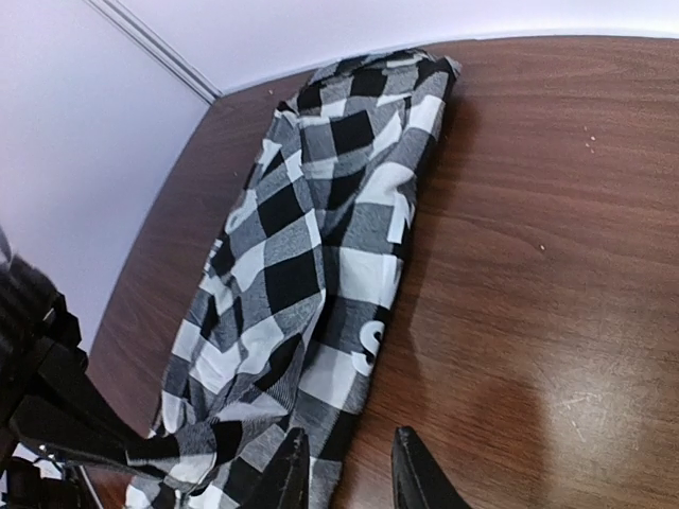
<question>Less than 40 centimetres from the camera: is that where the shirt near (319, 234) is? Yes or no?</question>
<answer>Yes.</answer>
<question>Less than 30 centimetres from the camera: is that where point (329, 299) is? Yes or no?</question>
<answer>Yes.</answer>
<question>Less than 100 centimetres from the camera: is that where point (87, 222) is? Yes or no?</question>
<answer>Yes.</answer>
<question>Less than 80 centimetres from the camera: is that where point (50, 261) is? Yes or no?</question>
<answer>Yes.</answer>
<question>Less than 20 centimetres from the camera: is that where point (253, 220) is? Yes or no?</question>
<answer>No.</answer>
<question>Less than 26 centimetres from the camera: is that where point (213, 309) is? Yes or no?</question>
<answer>No.</answer>
